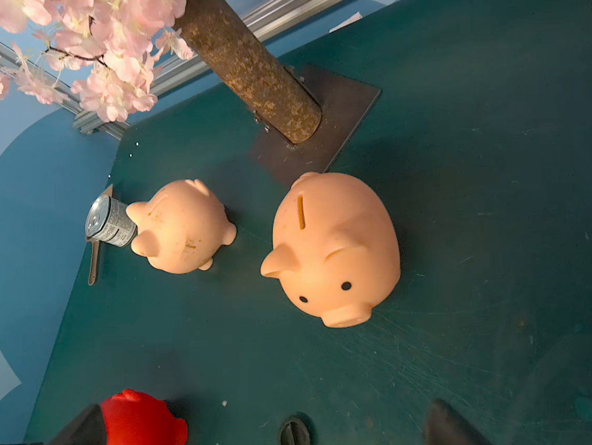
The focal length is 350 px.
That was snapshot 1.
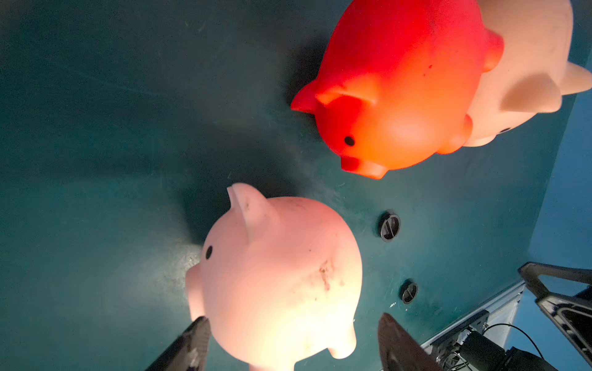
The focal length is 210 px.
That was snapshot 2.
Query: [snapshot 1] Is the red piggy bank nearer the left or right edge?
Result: Left.
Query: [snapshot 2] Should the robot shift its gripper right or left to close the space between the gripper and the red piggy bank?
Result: Right.
